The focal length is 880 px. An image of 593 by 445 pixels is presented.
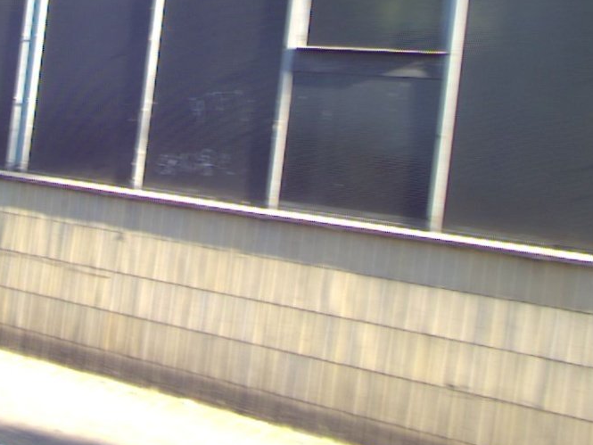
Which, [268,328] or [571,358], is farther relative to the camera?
[268,328]

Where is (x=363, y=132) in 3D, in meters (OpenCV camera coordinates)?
(0.38, -0.52, 5.43)

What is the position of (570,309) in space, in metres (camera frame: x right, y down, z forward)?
(1.36, 0.42, 4.95)

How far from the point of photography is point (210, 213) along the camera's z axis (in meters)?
5.62

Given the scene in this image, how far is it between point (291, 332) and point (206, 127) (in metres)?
1.38

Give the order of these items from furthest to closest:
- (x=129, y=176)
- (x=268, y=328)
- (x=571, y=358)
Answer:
(x=129, y=176)
(x=268, y=328)
(x=571, y=358)

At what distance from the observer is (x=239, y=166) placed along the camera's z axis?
5670mm

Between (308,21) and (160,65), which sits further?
(160,65)

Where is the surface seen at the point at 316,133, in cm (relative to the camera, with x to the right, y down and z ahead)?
(11, -53, 551)

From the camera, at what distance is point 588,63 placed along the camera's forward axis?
5018mm

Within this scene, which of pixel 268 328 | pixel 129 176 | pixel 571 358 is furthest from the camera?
pixel 129 176

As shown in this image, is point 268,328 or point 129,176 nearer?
point 268,328

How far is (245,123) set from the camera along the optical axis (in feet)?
18.6

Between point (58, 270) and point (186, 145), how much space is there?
4.14 feet

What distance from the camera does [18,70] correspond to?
6253 millimetres

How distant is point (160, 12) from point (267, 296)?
1995 mm

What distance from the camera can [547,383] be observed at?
4990 mm

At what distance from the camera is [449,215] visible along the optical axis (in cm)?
526

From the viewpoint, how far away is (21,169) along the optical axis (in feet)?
20.4

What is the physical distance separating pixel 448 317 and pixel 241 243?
4.20 ft

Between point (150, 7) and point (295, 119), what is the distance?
129 centimetres

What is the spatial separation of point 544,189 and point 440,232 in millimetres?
576

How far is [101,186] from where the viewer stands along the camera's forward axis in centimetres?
589
